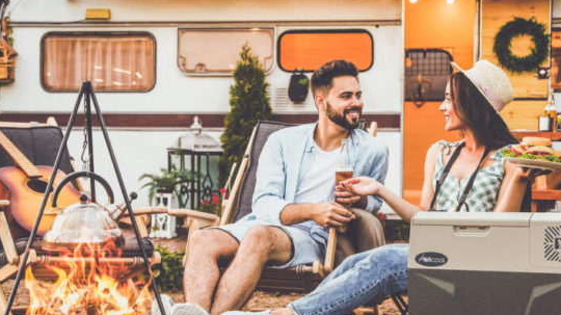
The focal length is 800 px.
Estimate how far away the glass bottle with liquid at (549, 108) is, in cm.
482.4
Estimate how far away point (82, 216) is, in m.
2.50
